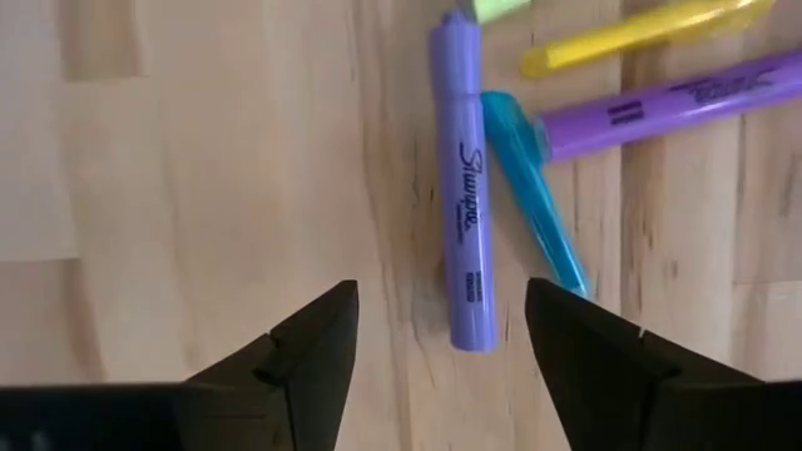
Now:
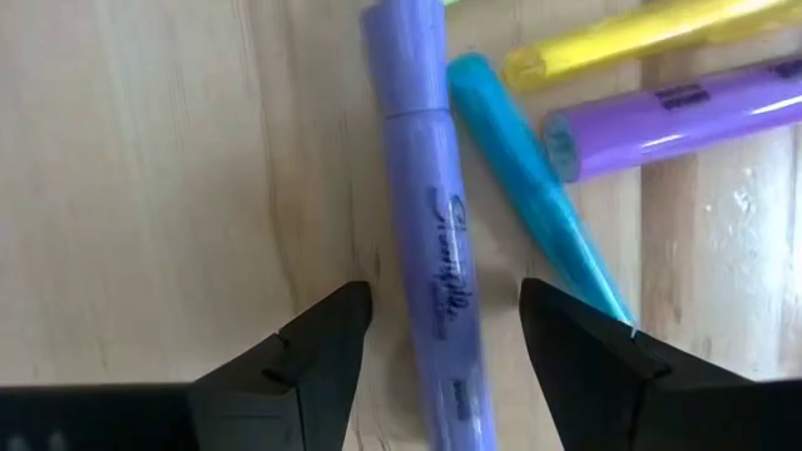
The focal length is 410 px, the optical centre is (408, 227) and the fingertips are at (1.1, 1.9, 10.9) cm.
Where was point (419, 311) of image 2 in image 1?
[449, 224]
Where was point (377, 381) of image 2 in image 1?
[428, 279]
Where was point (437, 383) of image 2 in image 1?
[456, 275]
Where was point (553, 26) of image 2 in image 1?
[556, 34]
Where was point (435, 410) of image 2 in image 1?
[456, 293]
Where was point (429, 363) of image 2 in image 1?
[452, 260]
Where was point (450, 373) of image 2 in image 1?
[465, 268]
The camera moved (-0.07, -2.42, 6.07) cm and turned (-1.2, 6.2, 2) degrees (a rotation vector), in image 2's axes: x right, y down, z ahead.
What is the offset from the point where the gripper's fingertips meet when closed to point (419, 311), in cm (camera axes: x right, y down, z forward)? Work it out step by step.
In image 1: (449, 224)
Lens distortion: small
Without the rotation = (449, 224) rotated by (1.2, -6.2, -2) degrees = (404, 215)
Disparity in y = 215 - 311 = -96 px
Pixels from centre = 215 - 227 = -12 px
Depth = (focal length * move down - pixels from centre * move ahead) / disparity = (410 * (-2.42) - (-12) * 6.07) / (-96) = (-992.2 - (-72.84)) / (-96) = -919.36 / (-96) = 9.6 cm
Right of the camera = (x - centre x) * depth / focal length = (419 - 408) * 9.6 / 410 = 0.3 cm
Down from the camera = (y - centre y) * depth / focal length = (311 - 227) * 9.6 / 410 = 2.0 cm
Offset = (right, down, depth) - fingertips = (0.3, 2.0, 9.6) - (1.1, 1.9, 10.9) = (-0.8, 0.1, -1.3) cm
Would the fingertips close on that exact spot? yes
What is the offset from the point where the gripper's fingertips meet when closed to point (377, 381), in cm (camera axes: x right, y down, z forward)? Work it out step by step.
In image 1: (428, 279)
Lens distortion: small
Without the rotation = (428, 279) rotated by (1.2, -6.2, -2) degrees = (385, 270)
Disparity in y = 270 - 381 = -111 px
Pixels from centre = 270 - 227 = 43 px
Depth = (focal length * move down - pixels from centre * move ahead) / disparity = (410 * (-2.42) - 43 * 6.07) / (-111) = (-992.2 - 261.01) / (-111) = -1253.21 / (-111) = 11.3 cm
Right of the camera = (x - centre x) * depth / focal length = (377 - 408) * 11.3 / 410 = -0.9 cm
Down from the camera = (y - centre y) * depth / focal length = (381 - 227) * 11.3 / 410 = 4.2 cm
Offset = (right, down, depth) - fingertips = (-0.9, 4.2, 11.3) - (1.1, 1.9, 10.9) = (-2.0, 2.3, 0.4) cm
Would the fingertips close on that exact spot? no
